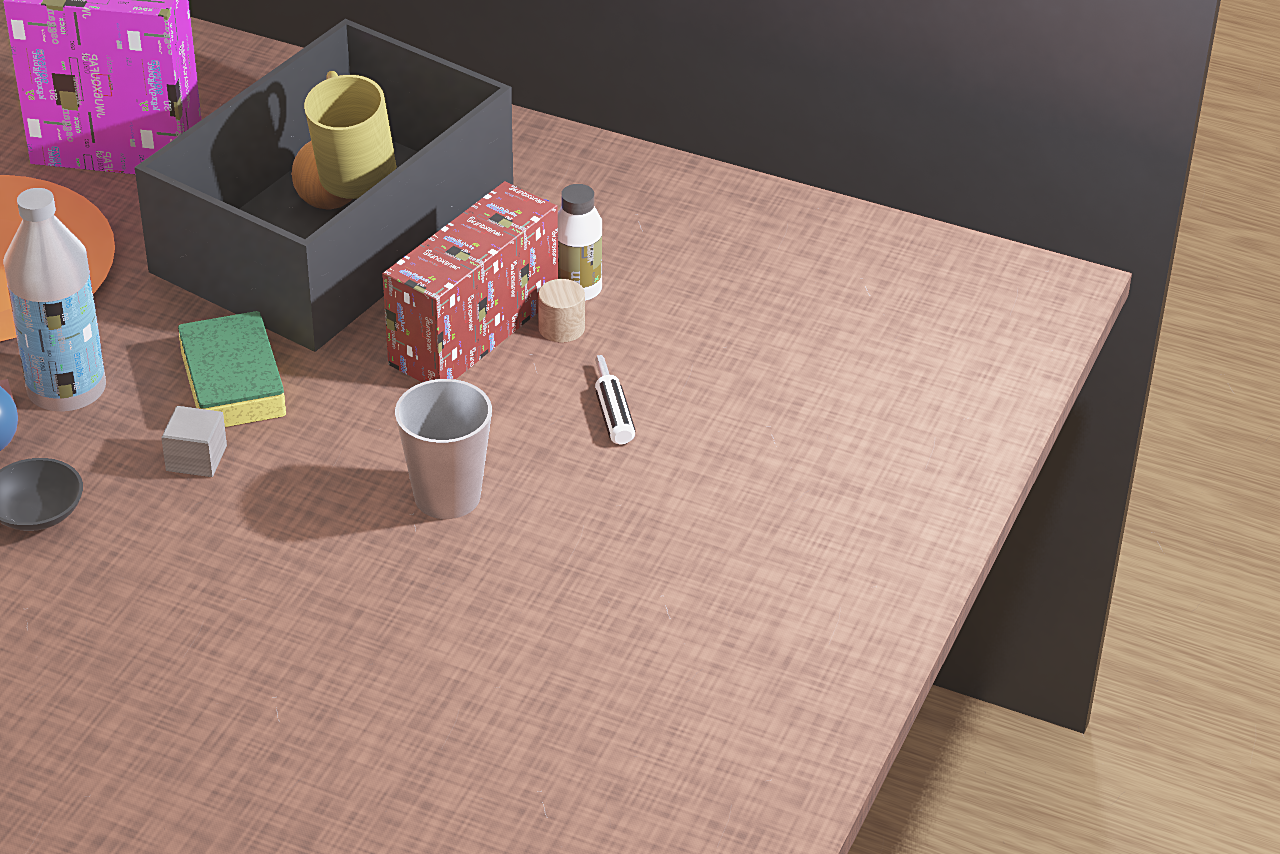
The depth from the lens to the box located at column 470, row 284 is 2.4 meters.
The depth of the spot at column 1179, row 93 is 2.6 meters.
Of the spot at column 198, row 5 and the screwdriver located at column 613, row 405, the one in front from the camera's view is the screwdriver located at column 613, row 405.
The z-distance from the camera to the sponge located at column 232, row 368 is 2.4 meters.
